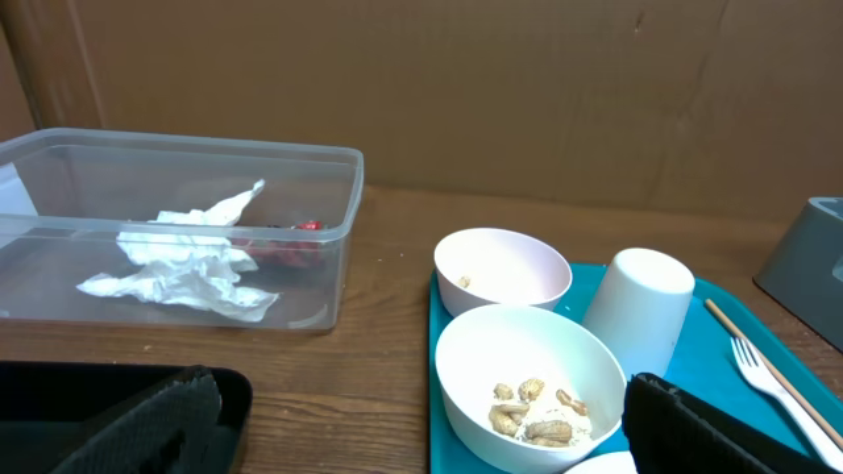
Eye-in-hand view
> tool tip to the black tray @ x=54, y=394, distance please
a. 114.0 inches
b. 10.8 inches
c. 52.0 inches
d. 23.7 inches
b
